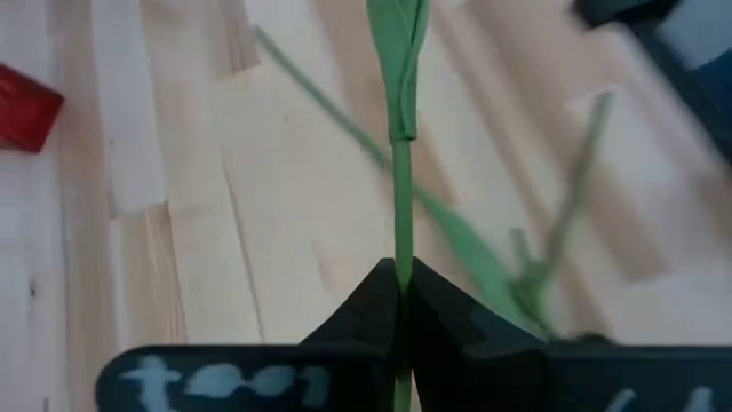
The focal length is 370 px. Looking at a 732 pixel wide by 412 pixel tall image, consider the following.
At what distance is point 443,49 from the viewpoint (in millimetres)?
250

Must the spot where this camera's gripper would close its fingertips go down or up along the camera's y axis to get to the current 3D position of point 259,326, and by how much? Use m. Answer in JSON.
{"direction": "down", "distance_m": 0.048}

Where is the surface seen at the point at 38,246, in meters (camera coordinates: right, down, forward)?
(-0.228, 0.026, 0.253)

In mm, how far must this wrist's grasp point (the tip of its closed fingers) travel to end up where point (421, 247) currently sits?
104

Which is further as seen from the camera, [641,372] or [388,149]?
[388,149]

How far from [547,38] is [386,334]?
25.0 centimetres

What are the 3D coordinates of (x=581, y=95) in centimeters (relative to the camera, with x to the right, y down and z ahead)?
(13.1, -7.0, 22.5)

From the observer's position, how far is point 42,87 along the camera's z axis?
0.28 metres

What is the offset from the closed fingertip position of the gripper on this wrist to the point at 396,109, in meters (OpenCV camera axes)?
(-0.003, -0.044, -0.016)

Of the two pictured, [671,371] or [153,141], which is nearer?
[671,371]

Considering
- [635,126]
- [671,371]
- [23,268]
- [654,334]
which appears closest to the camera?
[671,371]

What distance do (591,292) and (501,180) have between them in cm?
7.6

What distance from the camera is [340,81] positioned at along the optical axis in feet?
0.84

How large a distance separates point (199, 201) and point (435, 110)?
16.5 cm

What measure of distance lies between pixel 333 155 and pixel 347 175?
0.058ft

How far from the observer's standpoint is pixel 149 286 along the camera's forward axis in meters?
0.23

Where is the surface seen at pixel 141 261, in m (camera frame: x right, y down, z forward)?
(-0.147, 0.034, 0.237)

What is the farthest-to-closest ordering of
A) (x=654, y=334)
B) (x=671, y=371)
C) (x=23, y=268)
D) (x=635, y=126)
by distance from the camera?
(x=23, y=268)
(x=635, y=126)
(x=654, y=334)
(x=671, y=371)

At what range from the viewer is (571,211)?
20.4 centimetres

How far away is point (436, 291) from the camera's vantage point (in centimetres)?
8.0

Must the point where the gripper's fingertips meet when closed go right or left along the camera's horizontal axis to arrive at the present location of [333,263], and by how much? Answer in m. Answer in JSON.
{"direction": "left", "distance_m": 0.031}

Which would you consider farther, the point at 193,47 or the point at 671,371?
the point at 193,47

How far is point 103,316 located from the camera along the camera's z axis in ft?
0.75

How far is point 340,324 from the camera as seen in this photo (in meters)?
0.07

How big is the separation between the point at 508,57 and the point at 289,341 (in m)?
0.22

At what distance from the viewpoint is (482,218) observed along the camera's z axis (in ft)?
0.69

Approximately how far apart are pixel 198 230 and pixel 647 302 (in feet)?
0.85
